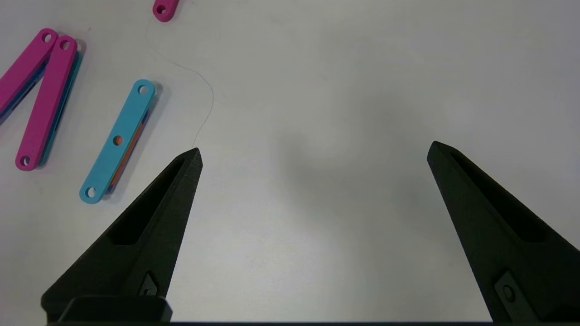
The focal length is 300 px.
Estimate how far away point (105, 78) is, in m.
0.278
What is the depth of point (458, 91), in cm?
25.6
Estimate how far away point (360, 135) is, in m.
0.257
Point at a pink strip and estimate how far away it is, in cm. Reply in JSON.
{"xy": [37, 132], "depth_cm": 26.3}
